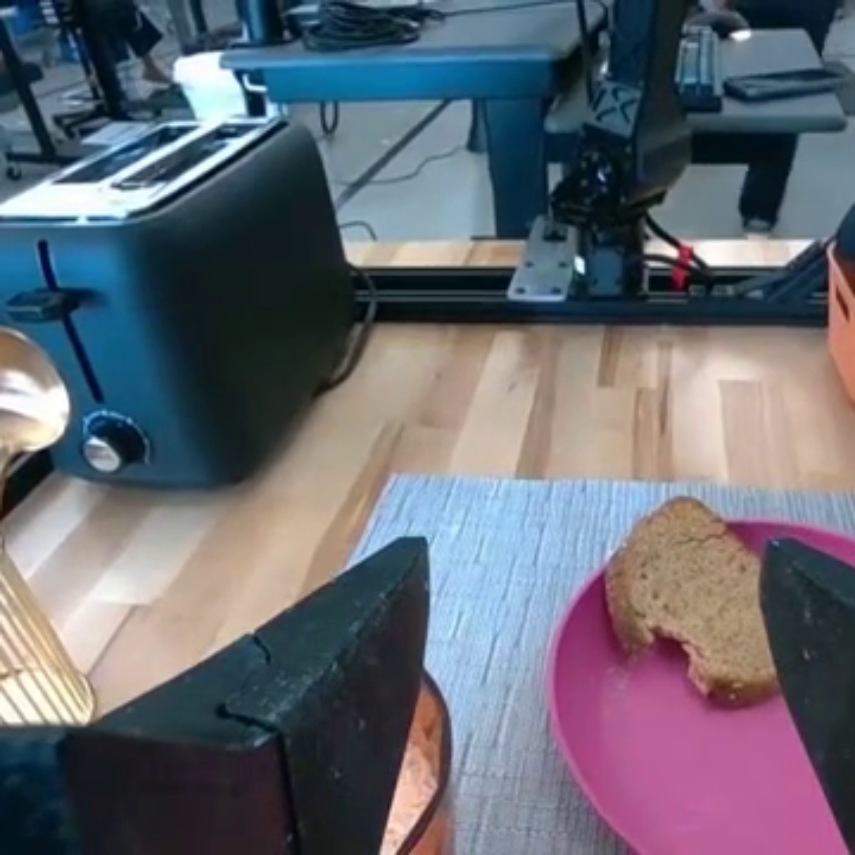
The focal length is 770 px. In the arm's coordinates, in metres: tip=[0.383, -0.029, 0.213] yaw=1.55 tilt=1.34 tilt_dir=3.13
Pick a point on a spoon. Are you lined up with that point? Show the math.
Spoon: at (1, 393)
Spot straight below the gripper: below the picture
Error right in the picture: about -0.214 m
Error up in the picture: about 0.169 m
Picture right, in the arm's axes = (cos(yaw), sin(yaw)) = (cos(1.55), sin(1.55)) = (0.021, 1.000)
Picture up, in the arm's axes = (-sin(yaw), cos(yaw)) = (-1.000, 0.021)
Move = error right * picture right + error up * picture up = -0.214 * (0.021, 1.000) + 0.169 * (-1.000, 0.021) = (-0.173, -0.210) m
Goal = tip + move = (0.383, -0.029) + (-0.173, -0.210) = (0.210, -0.239) m
Distance to move = sqrt((-0.173)^2 + (-0.210)^2) = 0.272 m
Lined up (within 0.02 m)? 0.272 >= 0.02, so no
